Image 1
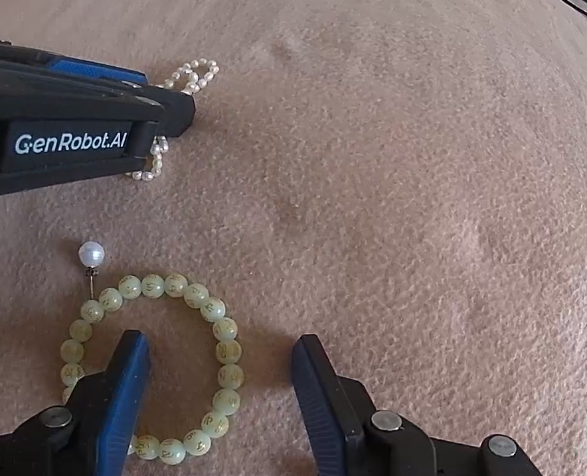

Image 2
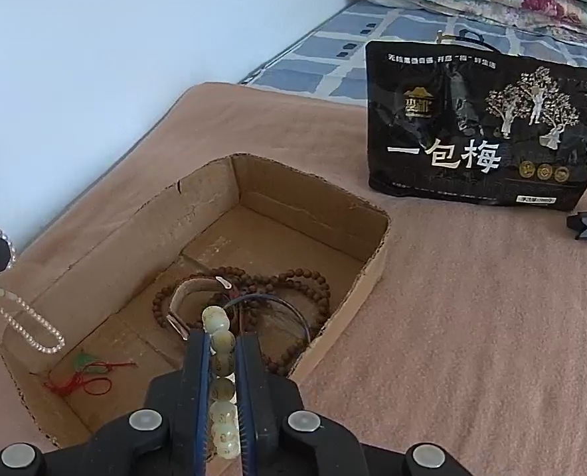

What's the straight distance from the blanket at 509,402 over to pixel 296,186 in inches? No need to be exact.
10 inches
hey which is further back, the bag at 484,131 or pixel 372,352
The bag at 484,131
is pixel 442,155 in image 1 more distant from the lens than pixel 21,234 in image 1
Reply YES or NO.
YES
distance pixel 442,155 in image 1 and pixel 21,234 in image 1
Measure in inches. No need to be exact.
7 inches
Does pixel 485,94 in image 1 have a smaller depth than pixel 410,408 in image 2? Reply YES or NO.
YES
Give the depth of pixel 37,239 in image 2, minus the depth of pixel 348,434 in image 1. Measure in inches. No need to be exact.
12 inches
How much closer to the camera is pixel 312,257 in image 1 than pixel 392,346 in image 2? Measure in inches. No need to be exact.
6 inches
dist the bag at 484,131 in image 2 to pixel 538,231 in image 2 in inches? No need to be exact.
4 inches
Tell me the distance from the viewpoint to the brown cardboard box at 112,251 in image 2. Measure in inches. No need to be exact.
12 inches
